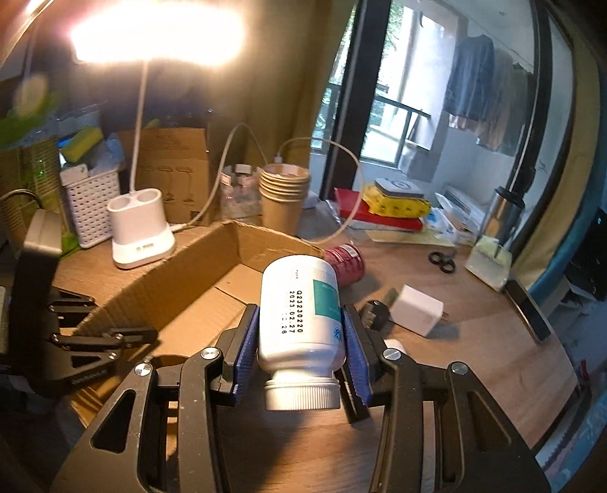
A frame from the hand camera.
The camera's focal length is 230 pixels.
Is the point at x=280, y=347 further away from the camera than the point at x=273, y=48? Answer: no
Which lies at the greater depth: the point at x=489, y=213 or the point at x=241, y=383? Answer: the point at x=489, y=213
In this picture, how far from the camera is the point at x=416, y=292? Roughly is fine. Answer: about 10 in
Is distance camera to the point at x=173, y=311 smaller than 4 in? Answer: no
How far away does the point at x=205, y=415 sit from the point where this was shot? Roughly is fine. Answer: about 2 in
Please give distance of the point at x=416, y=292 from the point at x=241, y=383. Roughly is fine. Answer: about 9 in
